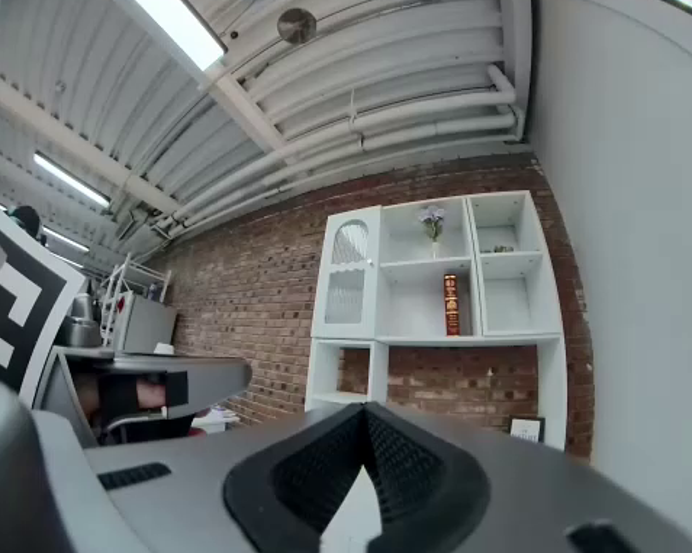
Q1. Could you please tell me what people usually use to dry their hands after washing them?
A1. A towel

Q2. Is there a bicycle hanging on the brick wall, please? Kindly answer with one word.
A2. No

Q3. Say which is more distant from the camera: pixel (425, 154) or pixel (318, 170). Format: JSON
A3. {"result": "pixel (318, 170)"}

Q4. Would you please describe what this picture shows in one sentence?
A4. A wide-angle view from a gripper shows an indoor room with a white shelving unit against a brick wall, beneath a white ceiling with exposed pipes and bright lights.

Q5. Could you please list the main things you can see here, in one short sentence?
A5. I can see a white shelving unit, a book, purple flowers, a small frame, a brick wall, ceiling pipes and lights, and a black gripper.

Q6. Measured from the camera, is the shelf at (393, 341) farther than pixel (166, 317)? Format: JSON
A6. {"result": false}

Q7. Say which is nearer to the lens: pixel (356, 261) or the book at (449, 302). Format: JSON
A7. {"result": "book at (449, 302)"}

